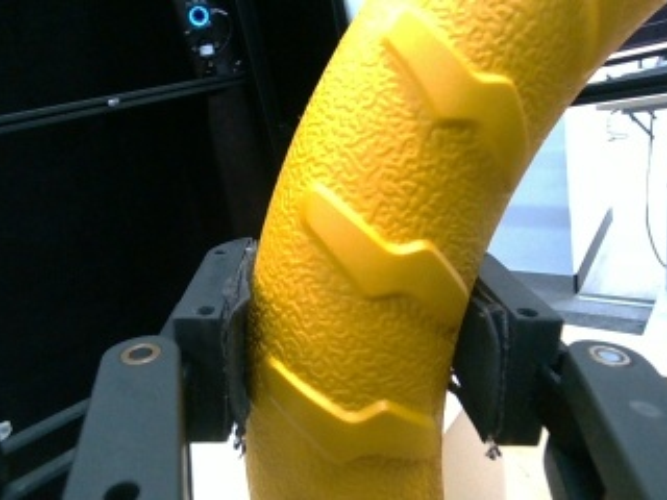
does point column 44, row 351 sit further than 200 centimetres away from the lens No.
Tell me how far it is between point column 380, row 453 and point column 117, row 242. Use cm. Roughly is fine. 137 centimetres.
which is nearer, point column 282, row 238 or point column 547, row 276 Point column 282, row 238.
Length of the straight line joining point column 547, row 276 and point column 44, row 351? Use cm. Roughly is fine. 168 centimetres.
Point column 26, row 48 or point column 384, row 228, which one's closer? Point column 384, row 228.
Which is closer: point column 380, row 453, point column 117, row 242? Point column 380, row 453.
